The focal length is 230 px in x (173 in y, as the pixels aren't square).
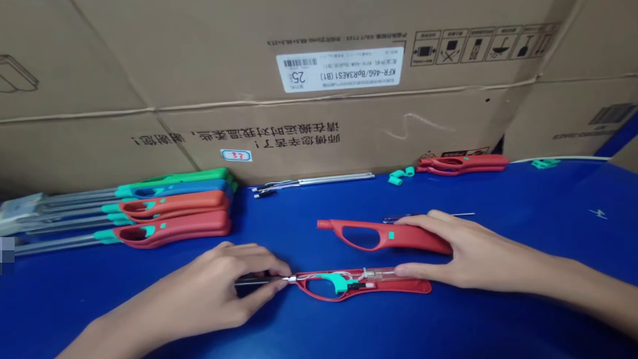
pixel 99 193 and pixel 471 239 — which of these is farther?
pixel 99 193

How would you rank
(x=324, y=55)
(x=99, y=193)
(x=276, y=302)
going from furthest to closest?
(x=99, y=193), (x=324, y=55), (x=276, y=302)

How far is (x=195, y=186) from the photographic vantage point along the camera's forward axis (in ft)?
1.179

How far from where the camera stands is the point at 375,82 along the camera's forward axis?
12.10 inches

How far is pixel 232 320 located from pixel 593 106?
622 mm

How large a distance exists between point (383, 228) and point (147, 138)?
1.182 feet

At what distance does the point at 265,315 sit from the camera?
201mm

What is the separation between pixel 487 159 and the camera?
38.6 cm

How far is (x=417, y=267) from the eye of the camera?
8.10 inches

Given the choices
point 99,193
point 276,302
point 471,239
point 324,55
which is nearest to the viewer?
point 471,239

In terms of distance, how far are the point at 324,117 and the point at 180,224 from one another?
265 mm

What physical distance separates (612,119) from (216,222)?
2.210 ft

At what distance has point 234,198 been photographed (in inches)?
15.09

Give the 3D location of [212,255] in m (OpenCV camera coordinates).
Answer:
(-0.088, 0.085, 0.196)

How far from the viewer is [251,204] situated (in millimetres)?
382

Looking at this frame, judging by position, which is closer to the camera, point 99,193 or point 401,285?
point 401,285

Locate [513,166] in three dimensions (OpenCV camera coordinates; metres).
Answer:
(0.369, -0.032, 0.418)

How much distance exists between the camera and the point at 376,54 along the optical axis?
0.942 feet

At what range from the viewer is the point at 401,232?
0.229 meters

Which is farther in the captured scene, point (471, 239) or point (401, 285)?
point (401, 285)

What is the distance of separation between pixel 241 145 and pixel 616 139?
669 millimetres

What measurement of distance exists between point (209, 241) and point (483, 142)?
1.563 ft

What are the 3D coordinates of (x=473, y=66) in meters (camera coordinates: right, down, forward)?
(0.191, -0.182, 0.296)
